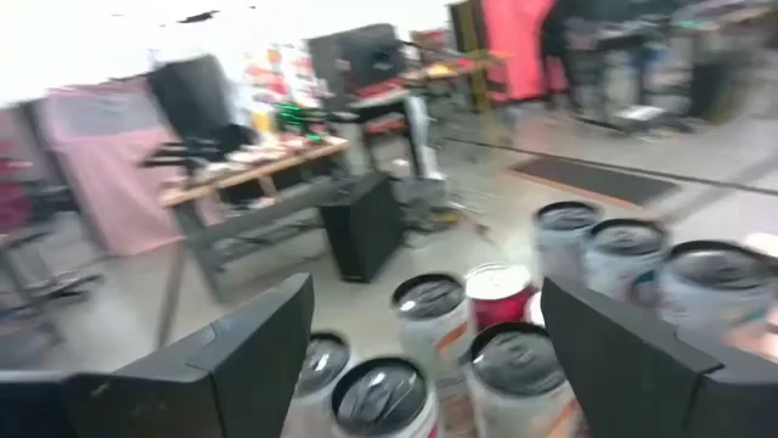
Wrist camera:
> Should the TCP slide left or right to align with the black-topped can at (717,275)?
Right.
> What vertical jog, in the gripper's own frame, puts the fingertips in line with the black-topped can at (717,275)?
5.3 centimeters down.
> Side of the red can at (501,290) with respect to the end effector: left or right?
Right.
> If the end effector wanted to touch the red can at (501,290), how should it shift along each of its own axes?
7.8 centimeters right / 10.7 centimeters down / 18.8 centimeters forward.
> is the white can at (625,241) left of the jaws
No.
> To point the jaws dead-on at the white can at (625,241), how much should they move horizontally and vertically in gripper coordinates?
15.8 centimeters right / 5.4 centimeters down.
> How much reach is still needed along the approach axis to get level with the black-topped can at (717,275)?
11.0 centimeters.
